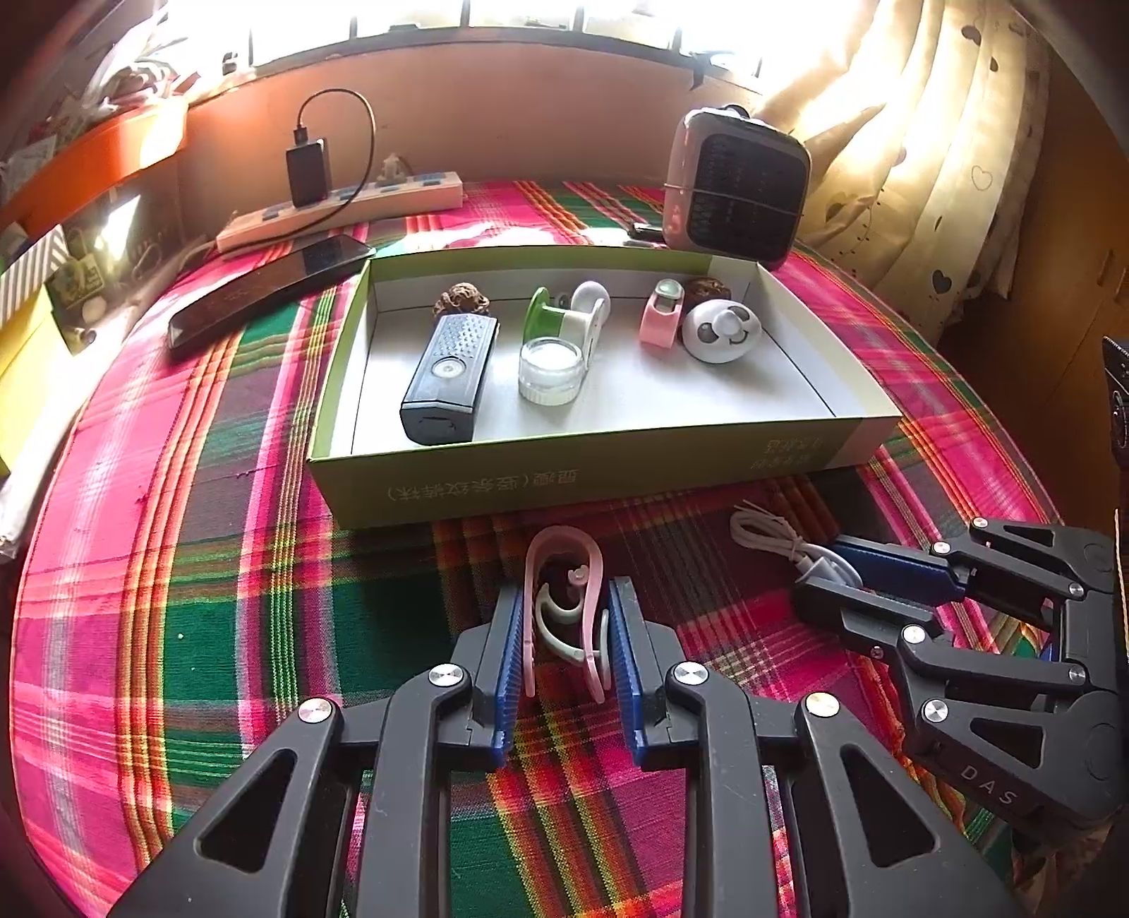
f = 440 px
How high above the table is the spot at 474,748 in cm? Its height is 4.4cm.
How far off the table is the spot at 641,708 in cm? It's 4.6cm up.
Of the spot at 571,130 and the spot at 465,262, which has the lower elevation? The spot at 465,262 is lower.
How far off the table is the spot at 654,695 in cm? Its height is 4.6cm.
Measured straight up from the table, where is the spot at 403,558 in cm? It's 0.0cm up.
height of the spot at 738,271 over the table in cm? It's 3.0cm up.
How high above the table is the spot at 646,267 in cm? It's 2.6cm up.
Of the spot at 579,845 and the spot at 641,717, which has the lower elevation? The spot at 579,845 is lower.
